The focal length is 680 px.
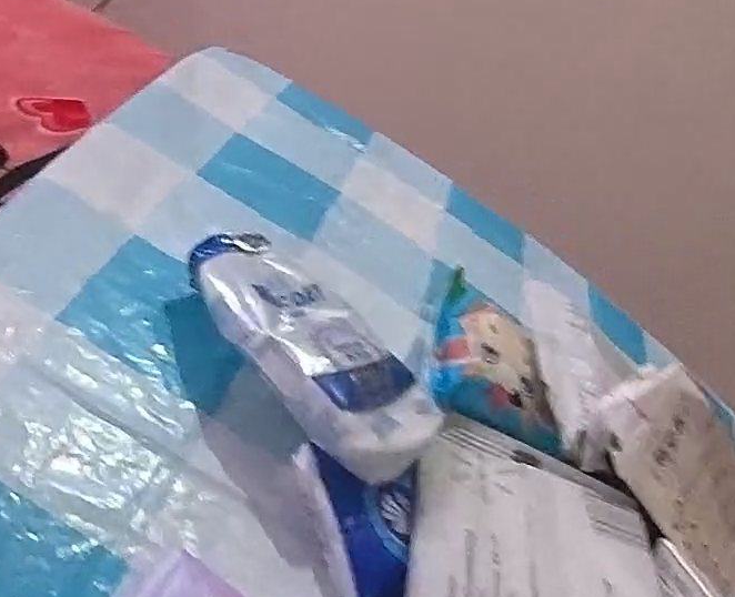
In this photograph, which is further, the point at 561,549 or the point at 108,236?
the point at 108,236

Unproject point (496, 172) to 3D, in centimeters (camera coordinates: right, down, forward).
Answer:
(28.6, -27.9, 145.8)

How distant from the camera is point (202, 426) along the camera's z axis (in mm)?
193

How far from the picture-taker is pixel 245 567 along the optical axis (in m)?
0.169

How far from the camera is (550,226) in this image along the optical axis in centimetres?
147.0

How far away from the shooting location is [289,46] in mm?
1454

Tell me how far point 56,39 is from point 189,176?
362 mm

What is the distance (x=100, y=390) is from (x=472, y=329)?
0.137 m

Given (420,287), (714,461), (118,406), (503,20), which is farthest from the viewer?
(503,20)

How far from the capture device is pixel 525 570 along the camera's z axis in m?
0.175

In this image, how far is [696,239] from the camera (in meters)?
1.364

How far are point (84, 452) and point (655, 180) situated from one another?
1.401m

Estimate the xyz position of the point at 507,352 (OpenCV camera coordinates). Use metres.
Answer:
(0.053, 0.018, 0.252)

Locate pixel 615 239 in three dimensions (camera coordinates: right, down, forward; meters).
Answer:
(0.547, -0.149, 1.434)

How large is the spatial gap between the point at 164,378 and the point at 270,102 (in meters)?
0.216

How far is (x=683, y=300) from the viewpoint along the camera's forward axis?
1.439m

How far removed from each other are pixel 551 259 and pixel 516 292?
0.079 m

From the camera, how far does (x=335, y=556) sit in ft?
0.592

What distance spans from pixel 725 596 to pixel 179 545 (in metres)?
0.223

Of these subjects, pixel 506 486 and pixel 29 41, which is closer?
pixel 506 486

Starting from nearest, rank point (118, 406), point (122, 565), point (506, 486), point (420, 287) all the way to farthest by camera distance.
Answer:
1. point (122, 565)
2. point (118, 406)
3. point (506, 486)
4. point (420, 287)

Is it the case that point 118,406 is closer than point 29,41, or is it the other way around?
point 118,406

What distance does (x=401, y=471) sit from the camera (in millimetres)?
198
